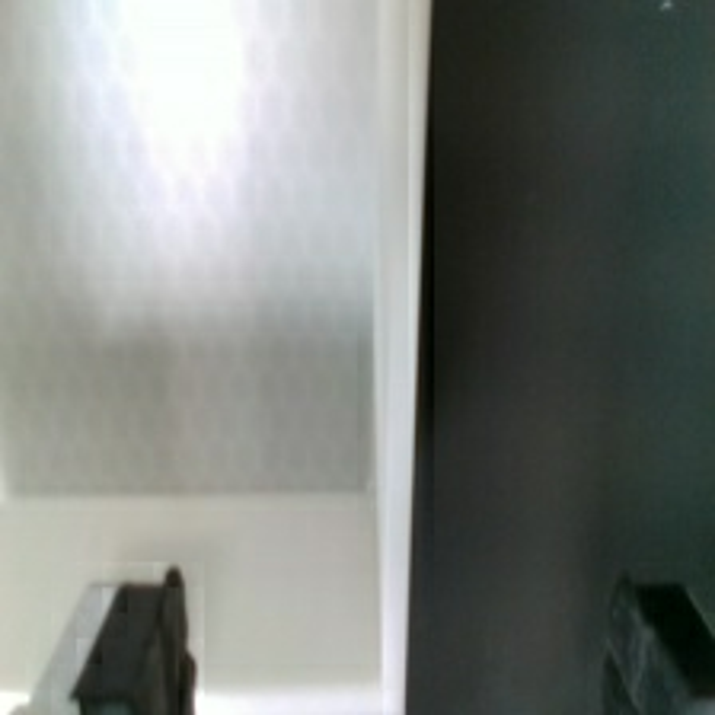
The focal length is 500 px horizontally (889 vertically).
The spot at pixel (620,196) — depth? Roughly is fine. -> Close to 12 centimeters.
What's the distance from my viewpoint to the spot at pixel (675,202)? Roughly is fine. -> 12 centimeters or so.
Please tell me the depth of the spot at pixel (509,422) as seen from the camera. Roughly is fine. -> It's roughly 14 centimeters from the lens.
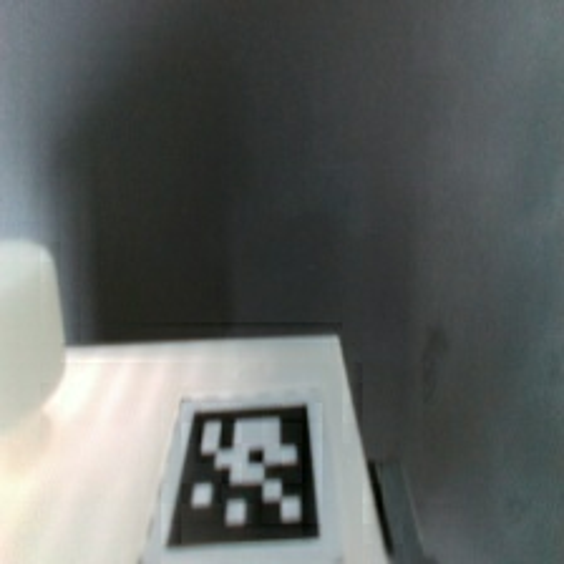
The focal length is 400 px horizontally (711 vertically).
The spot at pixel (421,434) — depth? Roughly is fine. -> Close to 13 centimeters.
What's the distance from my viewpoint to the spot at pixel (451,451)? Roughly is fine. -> 13 centimeters or so.
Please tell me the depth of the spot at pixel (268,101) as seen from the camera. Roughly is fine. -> It's roughly 11 centimeters from the lens.
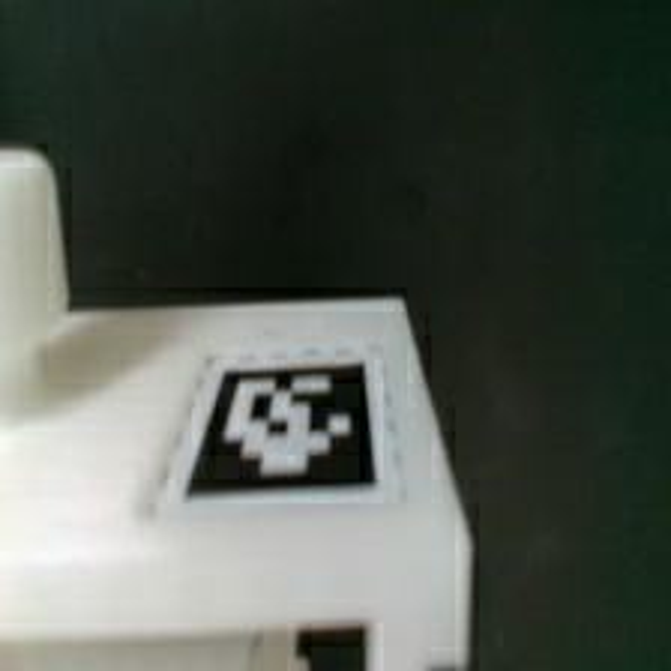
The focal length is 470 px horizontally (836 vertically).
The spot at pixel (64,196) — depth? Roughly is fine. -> Close to 13 centimeters.
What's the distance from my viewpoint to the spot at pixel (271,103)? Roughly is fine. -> 12 centimeters or so.
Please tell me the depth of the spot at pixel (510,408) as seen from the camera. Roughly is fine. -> It's roughly 14 centimeters from the lens.
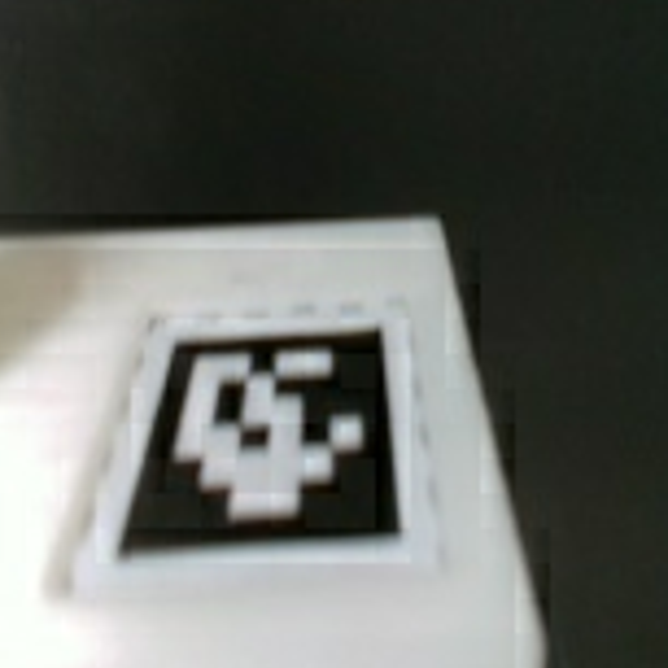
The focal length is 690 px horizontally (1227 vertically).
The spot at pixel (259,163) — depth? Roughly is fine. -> Close to 15 centimeters.
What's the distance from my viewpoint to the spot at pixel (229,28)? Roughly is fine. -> 14 centimeters or so.
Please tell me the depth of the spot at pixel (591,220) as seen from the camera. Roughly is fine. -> It's roughly 15 centimeters from the lens.
